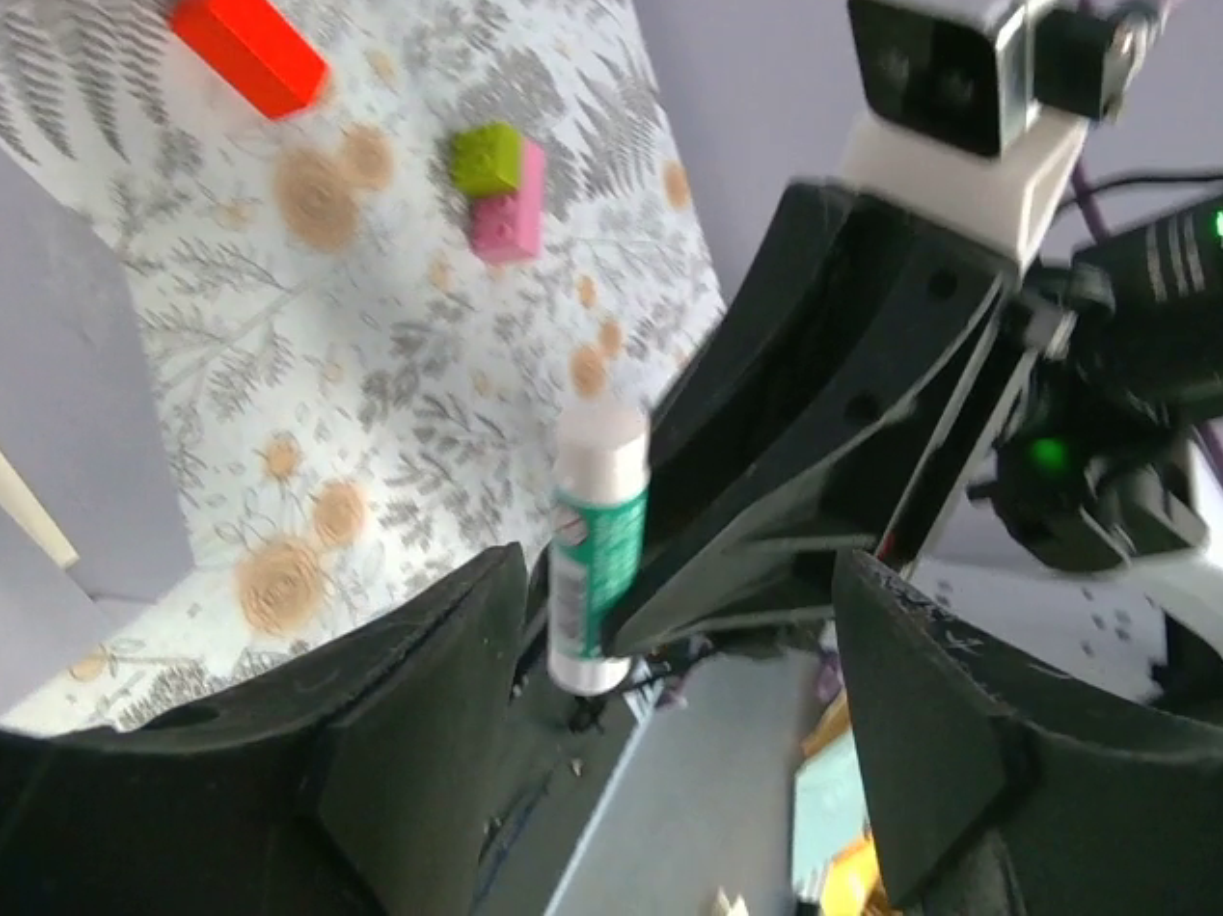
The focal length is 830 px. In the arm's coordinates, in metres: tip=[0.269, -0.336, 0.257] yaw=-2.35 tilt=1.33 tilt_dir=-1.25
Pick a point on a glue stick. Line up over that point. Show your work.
Glue stick: at (598, 531)
Where the gripper would land: (17, 579)
Error right in the image: about 0.011 m
Error up in the image: about 0.008 m
Image right, in the arm's axes = (cos(yaw), sin(yaw)) = (cos(-2.35), sin(-2.35)) = (-0.703, -0.711)
Image up, in the arm's axes = (-sin(yaw), cos(yaw)) = (0.711, -0.703)
Move = error right * image right + error up * image up = 0.011 * (-0.703, -0.711) + 0.008 * (0.711, -0.703) = (-0.002, -0.013) m
New position = tip + move = (0.269, -0.336) + (-0.002, -0.013) = (0.267, -0.349) m
Distance to move = sqrt((-0.002)^2 + (-0.013)^2) = 0.013 m
Lined up already (within 0.02 m)? 0.013 < 0.02, so yes
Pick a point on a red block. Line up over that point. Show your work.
Red block: at (251, 49)
Where the gripper would land: (17, 579)
Error right in the image: about 0.042 m
Error up in the image: about 0.206 m
Image right, in the arm's axes = (cos(yaw), sin(yaw)) = (cos(-2.35), sin(-2.35)) = (-0.703, -0.711)
Image up, in the arm's axes = (-sin(yaw), cos(yaw)) = (0.711, -0.703)
Move = error right * image right + error up * image up = 0.042 * (-0.703, -0.711) + 0.206 * (0.711, -0.703) = (0.117, -0.175) m
New position = tip + move = (0.269, -0.336) + (0.117, -0.175) = (0.386, -0.511) m
Distance to move = sqrt(0.117^2 + (-0.175)^2) = 0.211 m
Lined up already (within 0.02 m)? 0.211 >= 0.02, so no
